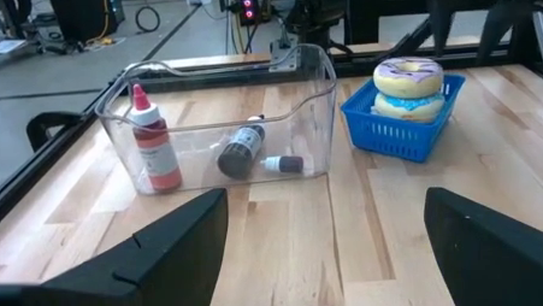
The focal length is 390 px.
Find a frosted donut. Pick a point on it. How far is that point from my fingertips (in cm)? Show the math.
Where the fingertips would meet: pixel (329, 202), depth ≈ 11.0 cm
Frosted donut: pixel (406, 76), depth ≈ 44.4 cm
Ahead = object depth − fingertip depth = 44.4 − 11.0 = 33.4 cm
Right of the fingertips ≈ 11.8 cm
Down from the fingertips ≈ -8.4 cm
Total distance = √(ahead² + right² + down²) = √(33.4² + 11.8² + (-8.4)²) = 36.4 cm
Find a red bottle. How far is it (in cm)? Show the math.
Position in the image: (152, 135)
Edges: (136, 84), (169, 190)
Size in the image = √((169 − 136)² + (190 − 84)²) = 111 px
Actual size ≈ 12.1 cm
Depth = focal length × actual size / size in the image = 390 × 12.1 / 111 = 42.5 cm
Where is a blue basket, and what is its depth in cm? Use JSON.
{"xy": [393, 136], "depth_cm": 44.6}
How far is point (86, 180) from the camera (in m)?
0.475
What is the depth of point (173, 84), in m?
0.694
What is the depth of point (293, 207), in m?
0.402
